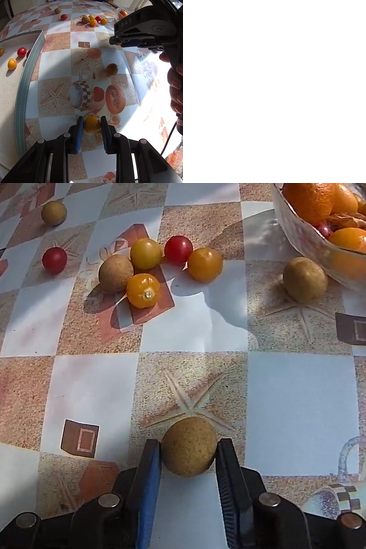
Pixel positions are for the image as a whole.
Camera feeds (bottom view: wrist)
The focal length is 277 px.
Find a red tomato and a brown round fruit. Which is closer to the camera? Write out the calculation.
Red tomato: at (54, 258), depth ≈ 18.8 cm
Brown round fruit: at (190, 447), depth ≈ 11.0 cm
Comparison: 11.0 < 18.8
Closer: brown round fruit
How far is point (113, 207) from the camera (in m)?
0.21
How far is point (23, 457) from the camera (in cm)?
15.9
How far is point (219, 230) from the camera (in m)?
0.18
